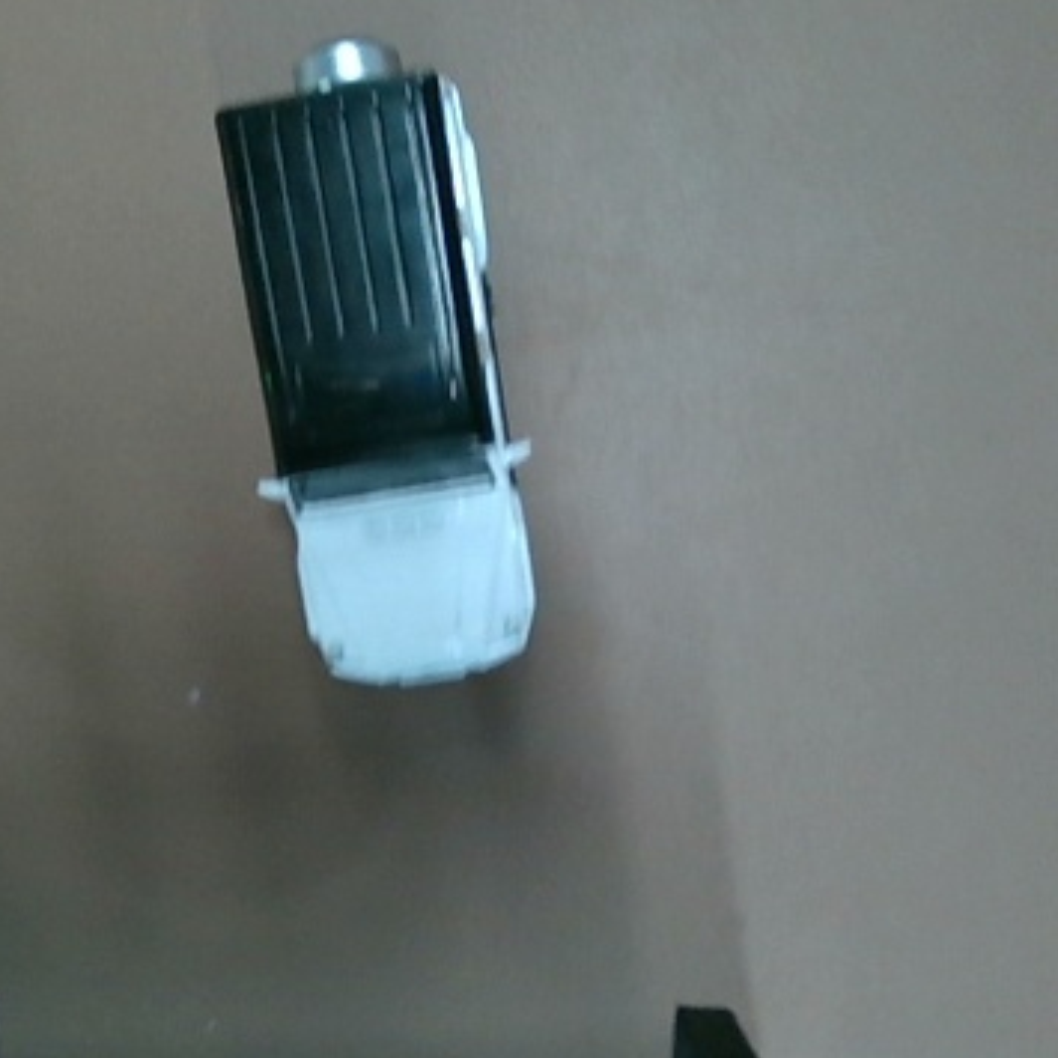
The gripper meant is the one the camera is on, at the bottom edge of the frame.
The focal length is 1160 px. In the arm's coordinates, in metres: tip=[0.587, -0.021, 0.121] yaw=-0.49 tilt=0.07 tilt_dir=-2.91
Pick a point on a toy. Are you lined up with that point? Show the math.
Toy: pixel (385, 374)
Where the gripper would land: (401, 771)
Gap right in the picture ≈ 0.002 m
Gap up in the picture ≈ 0.095 m
Picture right, in the arm's axes = (cos(yaw), sin(yaw)) = (cos(-0.49), sin(-0.49)) = (0.882, -0.471)
Picture up, in the arm's axes = (-sin(yaw), cos(yaw)) = (0.471, 0.882)
Move = gap right × picture right + gap up × picture up = 0.002 × (0.882, -0.471) + 0.095 × (0.471, 0.882) = (0.047, 0.083) m
Target = tip + move = (0.587, -0.021) + (0.047, 0.083) = (0.634, 0.062) m
Distance to move = √(0.047² + 0.083²) = 0.095 m
Lined up (within 0.02 m)? 0.095 ≥ 0.02, so no
